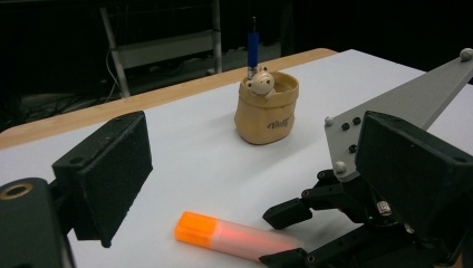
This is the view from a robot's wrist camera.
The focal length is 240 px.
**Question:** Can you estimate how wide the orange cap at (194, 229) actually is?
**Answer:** 33 millimeters.

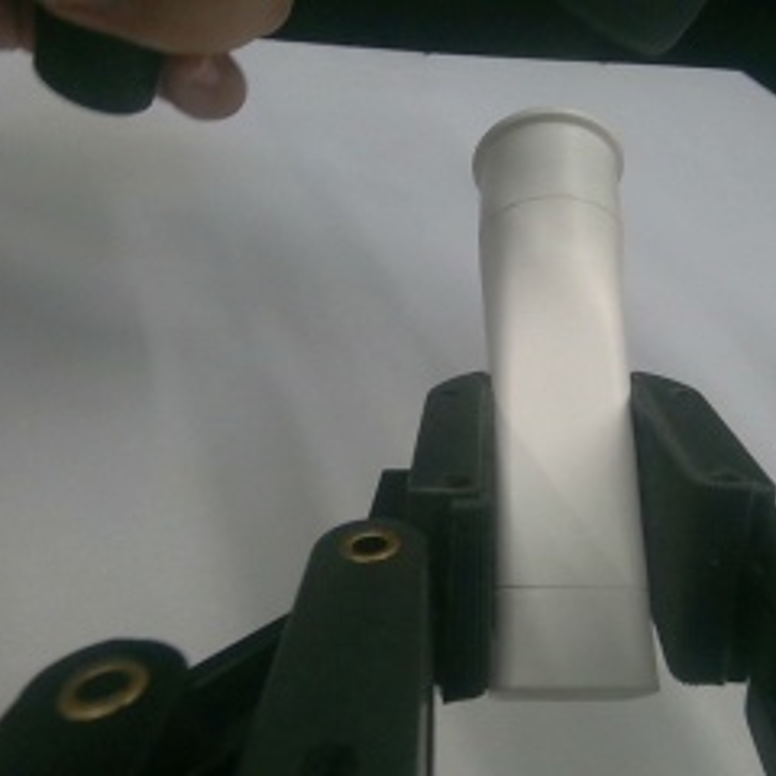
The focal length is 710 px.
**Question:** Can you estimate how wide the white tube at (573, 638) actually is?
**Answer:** 15 millimeters.

